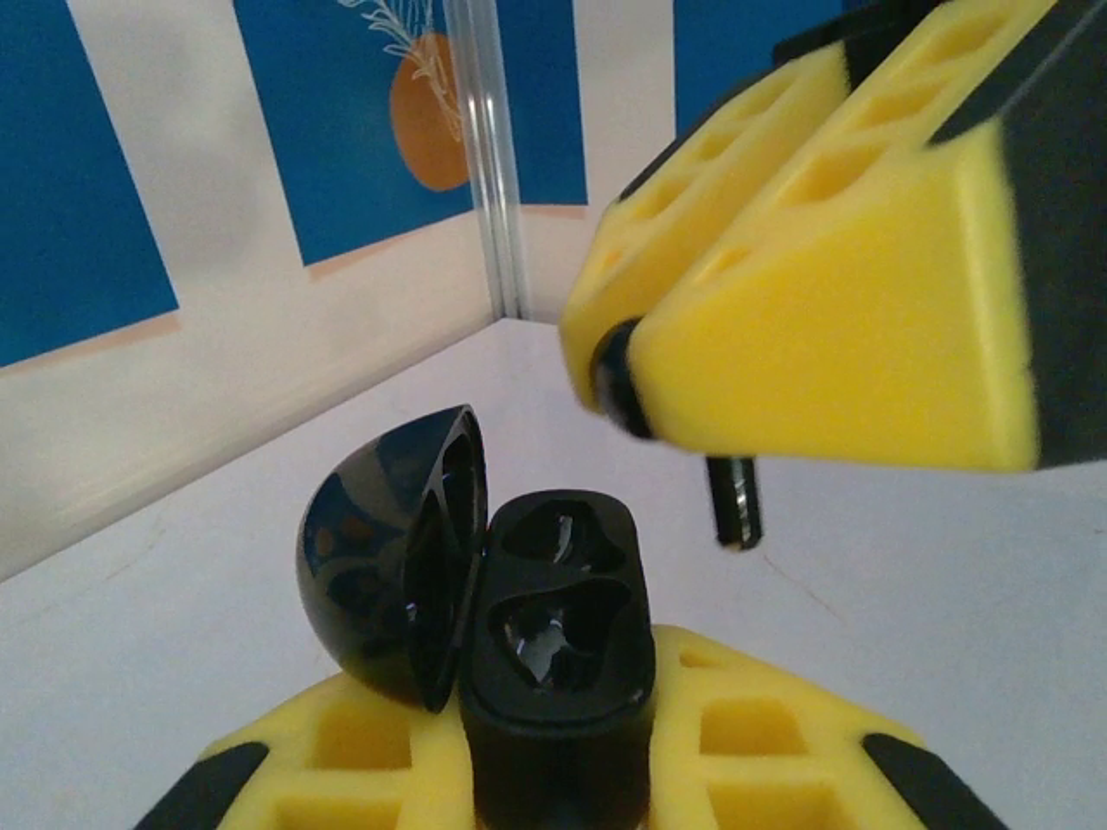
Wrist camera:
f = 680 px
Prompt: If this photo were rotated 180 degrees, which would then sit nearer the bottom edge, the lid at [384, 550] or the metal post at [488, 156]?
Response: The metal post

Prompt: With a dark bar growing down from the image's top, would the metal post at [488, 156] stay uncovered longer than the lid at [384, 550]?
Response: No

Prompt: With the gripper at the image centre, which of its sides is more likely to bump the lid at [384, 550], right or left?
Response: Left

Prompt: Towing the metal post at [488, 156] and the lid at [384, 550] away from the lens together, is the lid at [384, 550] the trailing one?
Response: Yes

